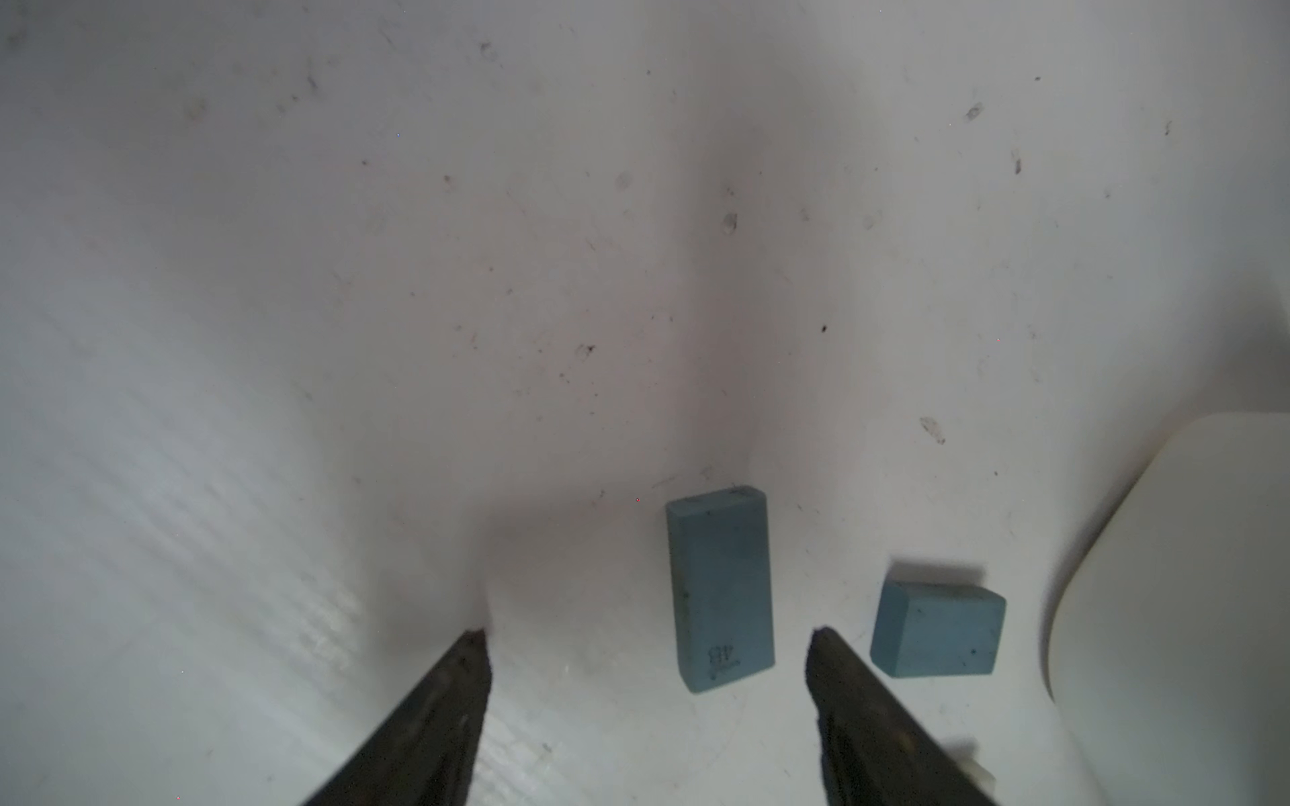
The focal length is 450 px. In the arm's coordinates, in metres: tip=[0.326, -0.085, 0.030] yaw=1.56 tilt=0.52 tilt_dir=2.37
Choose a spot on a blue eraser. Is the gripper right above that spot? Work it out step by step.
Blue eraser: pixel (720, 585)
Going straight down, the gripper lands at: (614, 602)
Offset right in the image ≈ 0.025 m
Offset up in the image ≈ 0.004 m
Image right, in the arm's axes = (cos(yaw), sin(yaw)) = (cos(1.56), sin(1.56)) = (0.011, 1.000)
Image up, in the arm's axes = (-sin(yaw), cos(yaw)) = (-1.000, 0.011)
Move = offset right · image right + offset up · image up = 0.025 · (0.011, 1.000) + 0.004 · (-1.000, 0.011) = (-0.004, 0.025) m
Goal = tip + move = (0.326, -0.085) + (-0.004, 0.025) = (0.322, -0.060) m
Length of the move = √((-0.004)² + 0.025²) = 0.025 m
Lined up (within 0.02 m)? 0.025 ≥ 0.02, so no
